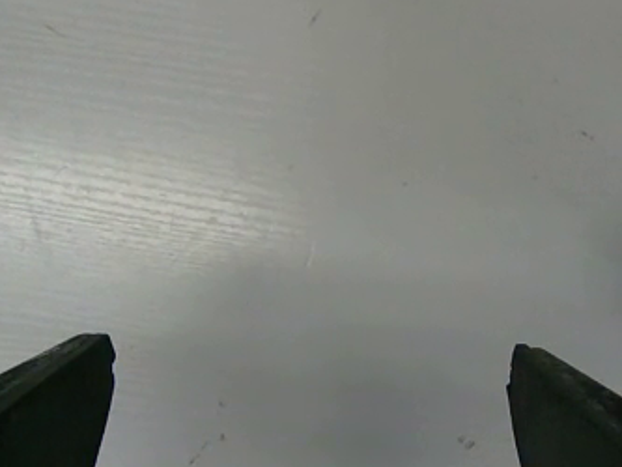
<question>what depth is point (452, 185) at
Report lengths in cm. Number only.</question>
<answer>34.9</answer>
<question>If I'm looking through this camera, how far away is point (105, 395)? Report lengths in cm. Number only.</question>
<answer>14.9</answer>
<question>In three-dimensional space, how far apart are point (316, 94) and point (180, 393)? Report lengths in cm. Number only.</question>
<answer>15.0</answer>
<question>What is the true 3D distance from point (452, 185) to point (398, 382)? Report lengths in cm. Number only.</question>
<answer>9.6</answer>
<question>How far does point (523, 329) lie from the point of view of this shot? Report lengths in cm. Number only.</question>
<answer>34.9</answer>
